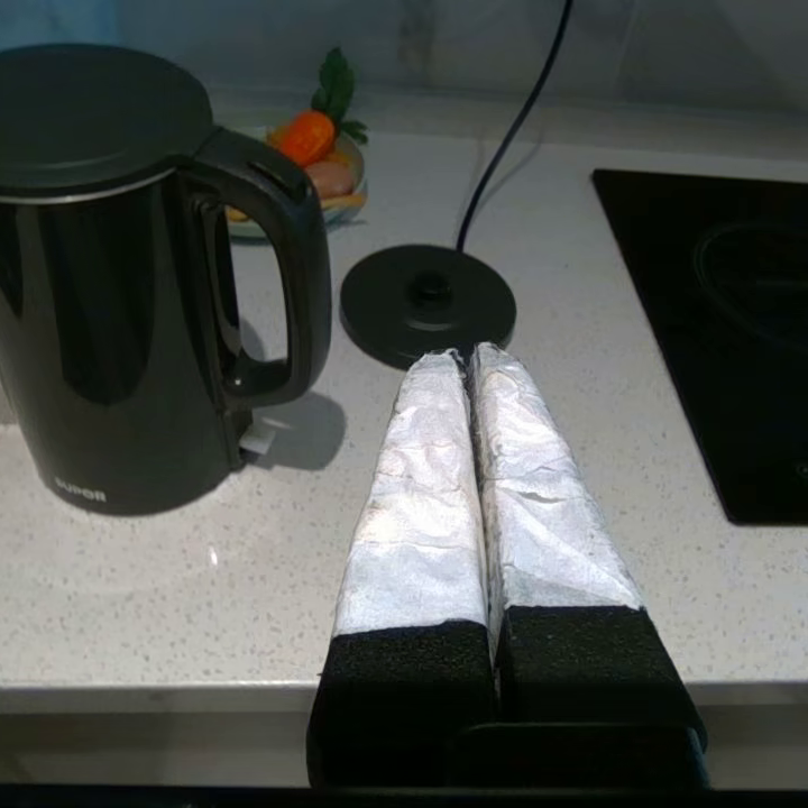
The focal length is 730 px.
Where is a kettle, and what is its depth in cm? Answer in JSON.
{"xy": [80, 172], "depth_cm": 28.8}
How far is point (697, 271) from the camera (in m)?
0.662
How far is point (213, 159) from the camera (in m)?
0.305
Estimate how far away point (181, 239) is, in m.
0.329
